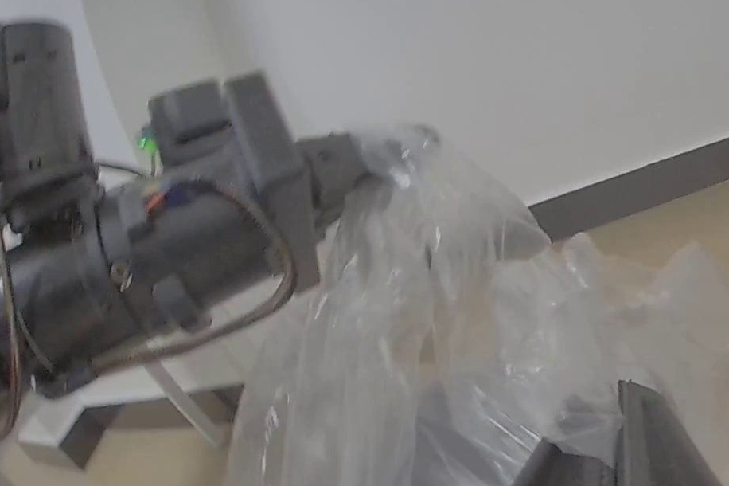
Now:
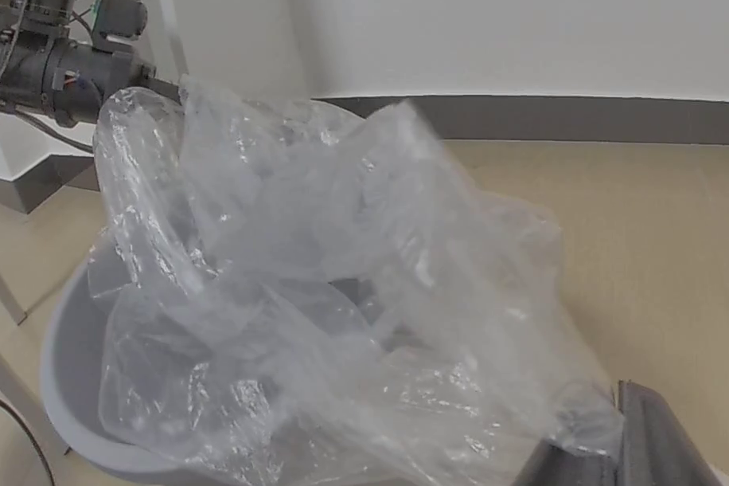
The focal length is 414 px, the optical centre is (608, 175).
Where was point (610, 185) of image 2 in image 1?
[661, 255]
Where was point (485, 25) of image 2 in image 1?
[487, 148]
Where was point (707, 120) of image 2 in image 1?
[718, 159]
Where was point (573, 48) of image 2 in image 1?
[577, 140]
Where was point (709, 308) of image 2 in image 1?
out of view
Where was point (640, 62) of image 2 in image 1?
[642, 131]
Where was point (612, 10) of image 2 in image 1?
[602, 94]
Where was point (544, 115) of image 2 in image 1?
[571, 210]
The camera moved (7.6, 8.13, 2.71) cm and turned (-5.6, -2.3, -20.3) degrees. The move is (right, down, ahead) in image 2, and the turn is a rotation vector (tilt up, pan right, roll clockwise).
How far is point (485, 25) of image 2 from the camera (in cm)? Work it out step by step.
Match in image 1: (487, 148)
Lens distortion: too large to triangulate
Estimated depth ≈ 71.0 cm
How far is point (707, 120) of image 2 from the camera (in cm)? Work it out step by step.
Match in image 1: (718, 159)
Lens distortion: small
Corrected for the turn = (718, 159) rotated by (5.6, 2.3, 20.3) degrees = (742, 162)
Shift in y = 162 − 120 = 42 px
Pixels from centre = 162 − 175 = -13 px
Depth = (focal length × move down − pixels from centre × move ahead) / shift = (414 × 8.13 − (-13) × 2.71) / 42 = (3365.82 − (-35.23)) / 42 = 3401.05 / 42 = 81.0 cm
